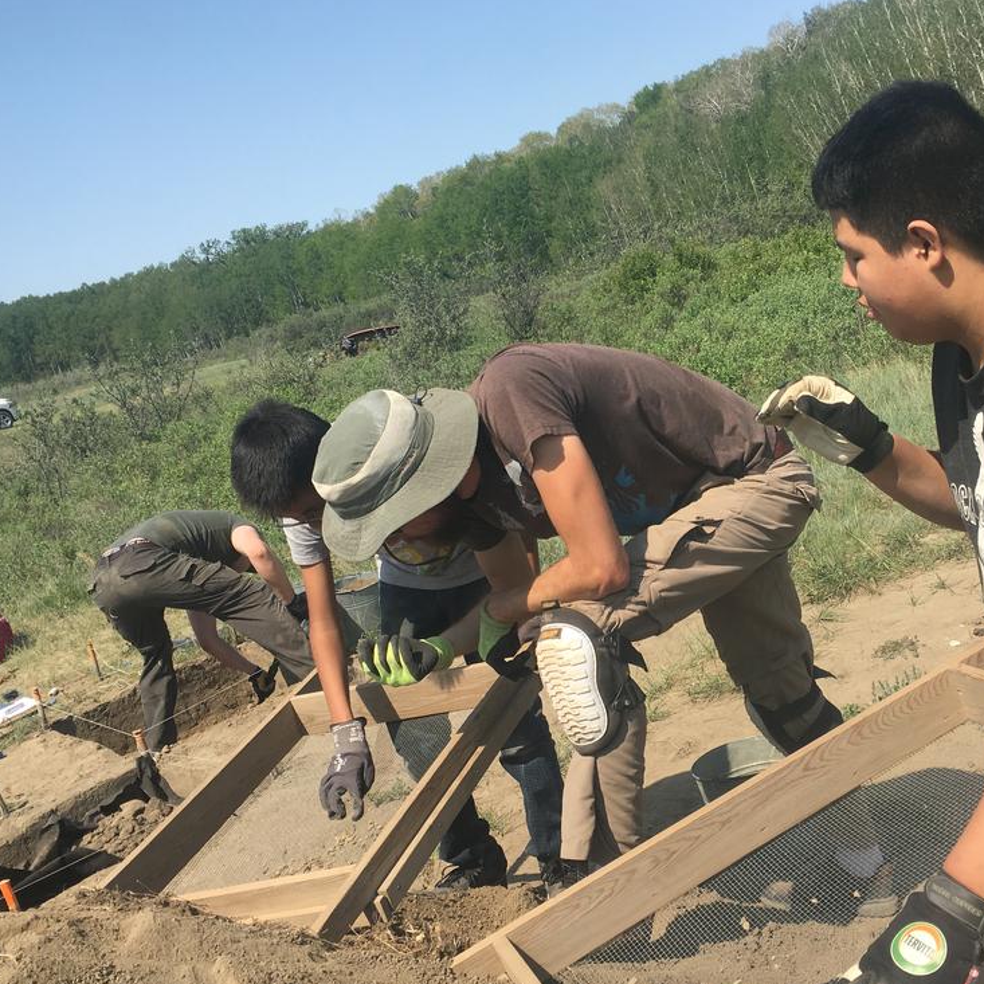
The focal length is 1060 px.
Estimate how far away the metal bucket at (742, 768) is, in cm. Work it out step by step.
Endpoints: (695, 786), (769, 742)
Real span ~ 29.9 cm
Apparent span = sqrt((769 - 695)**2 + (786 - 742)**2) = 86 px
Distance from the camera = focal length * real span / apparent span = 1060 * 29.9 / 86 = 368.5 cm
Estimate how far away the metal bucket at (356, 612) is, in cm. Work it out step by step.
Endpoints: (350, 575), (354, 649)
Real span ~ 38.0 cm
Apparent span = sqrt((354 - 350)**2 + (649 - 575)**2) = 74 px
Distance from the camera = focal length * real span / apparent span = 1060 * 38.0 / 74 = 544.3 cm
